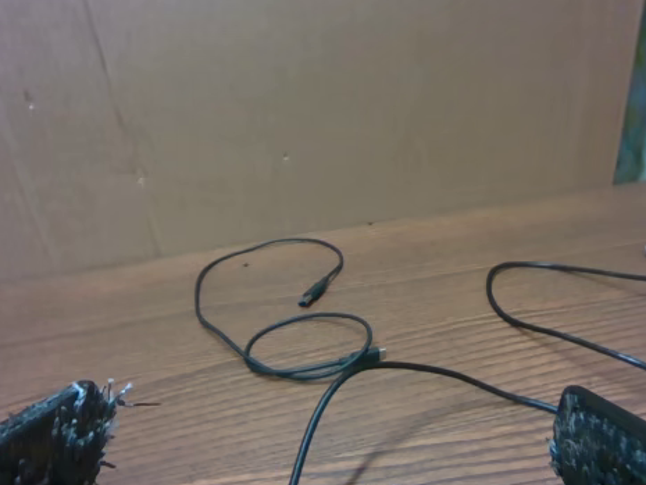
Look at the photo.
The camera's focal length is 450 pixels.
> Okay, the brown cardboard wall at x=313, y=107 versus the spot at x=427, y=359: which one's closer to the camera? It may not be in the frame, in which case answer "n/a".
spot at x=427, y=359
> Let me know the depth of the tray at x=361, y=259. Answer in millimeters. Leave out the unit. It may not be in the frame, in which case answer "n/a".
n/a
